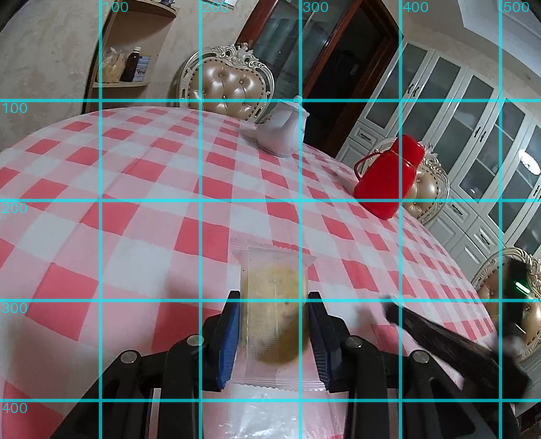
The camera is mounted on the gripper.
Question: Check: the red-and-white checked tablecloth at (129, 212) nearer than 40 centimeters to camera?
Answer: yes

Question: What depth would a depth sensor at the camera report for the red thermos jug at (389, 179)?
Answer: 50.3 centimeters

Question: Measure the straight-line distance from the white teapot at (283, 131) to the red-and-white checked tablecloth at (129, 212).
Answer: 39.8 centimeters

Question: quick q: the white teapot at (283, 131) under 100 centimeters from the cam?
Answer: yes

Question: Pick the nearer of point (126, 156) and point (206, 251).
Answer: point (206, 251)

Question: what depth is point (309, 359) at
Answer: 9.6 centimeters

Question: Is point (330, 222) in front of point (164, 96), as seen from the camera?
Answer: yes

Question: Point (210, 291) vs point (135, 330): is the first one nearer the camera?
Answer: no

